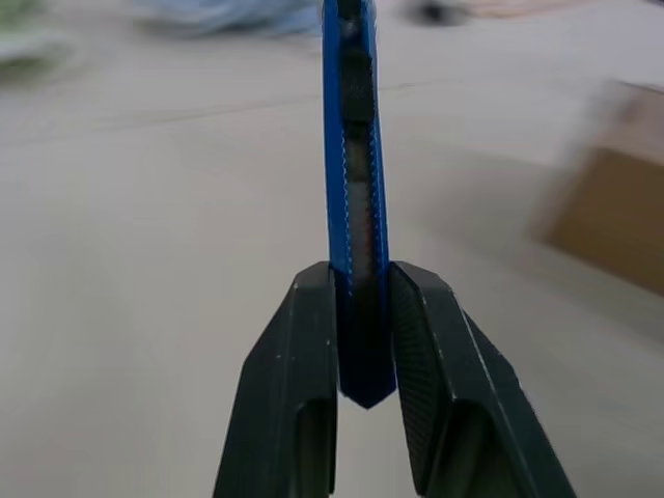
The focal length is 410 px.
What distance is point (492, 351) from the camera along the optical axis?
0.07 meters

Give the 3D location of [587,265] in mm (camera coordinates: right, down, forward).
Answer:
(144, 8, 227)

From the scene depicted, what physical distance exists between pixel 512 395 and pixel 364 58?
0.298 feet

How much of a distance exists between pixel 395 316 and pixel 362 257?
1.5cm

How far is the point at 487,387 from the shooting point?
60 mm

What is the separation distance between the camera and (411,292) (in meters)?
0.08

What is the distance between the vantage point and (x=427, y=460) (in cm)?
6.4

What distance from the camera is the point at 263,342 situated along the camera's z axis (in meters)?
0.07

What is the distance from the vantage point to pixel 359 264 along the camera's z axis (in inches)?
3.58

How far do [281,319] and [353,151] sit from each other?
0.05 metres

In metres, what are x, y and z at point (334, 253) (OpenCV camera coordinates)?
(0.001, 0.001, 0.094)

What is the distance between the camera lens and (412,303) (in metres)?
0.07

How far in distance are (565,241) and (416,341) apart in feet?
0.64

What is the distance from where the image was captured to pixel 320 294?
0.248 feet

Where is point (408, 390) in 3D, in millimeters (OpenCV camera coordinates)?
(14, 25, 74)

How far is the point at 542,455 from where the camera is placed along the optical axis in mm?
55

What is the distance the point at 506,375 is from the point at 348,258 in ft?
0.13
